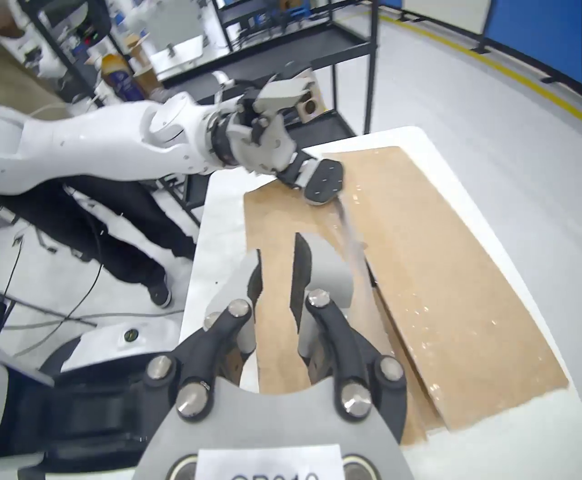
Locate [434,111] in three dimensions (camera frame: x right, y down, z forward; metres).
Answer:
(1.096, -0.922, 1.470)

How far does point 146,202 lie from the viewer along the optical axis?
0.813m

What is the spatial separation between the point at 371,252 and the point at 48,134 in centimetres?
46.3

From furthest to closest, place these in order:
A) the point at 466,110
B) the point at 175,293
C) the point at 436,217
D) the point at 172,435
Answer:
the point at 466,110 > the point at 175,293 > the point at 436,217 > the point at 172,435

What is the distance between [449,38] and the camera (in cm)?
203.2

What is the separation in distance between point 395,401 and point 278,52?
0.936 metres

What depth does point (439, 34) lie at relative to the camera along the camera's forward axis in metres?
2.120

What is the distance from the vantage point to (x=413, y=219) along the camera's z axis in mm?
234

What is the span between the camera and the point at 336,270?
9.5cm

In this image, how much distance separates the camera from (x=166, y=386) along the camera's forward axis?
0.063 meters

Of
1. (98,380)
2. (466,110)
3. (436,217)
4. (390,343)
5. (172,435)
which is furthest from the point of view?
(466,110)

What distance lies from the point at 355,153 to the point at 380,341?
23.9 centimetres

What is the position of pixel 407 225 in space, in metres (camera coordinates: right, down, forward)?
(0.134, -0.015, 0.230)

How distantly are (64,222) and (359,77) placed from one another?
2.300 meters

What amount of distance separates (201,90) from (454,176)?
2.364 feet

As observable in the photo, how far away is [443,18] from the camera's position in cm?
197.7

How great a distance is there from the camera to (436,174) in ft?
1.531

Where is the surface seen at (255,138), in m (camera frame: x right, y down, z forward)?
(-0.026, -0.097, 0.208)

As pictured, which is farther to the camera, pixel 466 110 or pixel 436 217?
pixel 466 110

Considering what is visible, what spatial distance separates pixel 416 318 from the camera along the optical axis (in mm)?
178

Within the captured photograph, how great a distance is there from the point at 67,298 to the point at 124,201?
97.2cm

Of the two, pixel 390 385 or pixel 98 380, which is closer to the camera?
pixel 390 385

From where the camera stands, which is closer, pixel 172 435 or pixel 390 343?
pixel 172 435
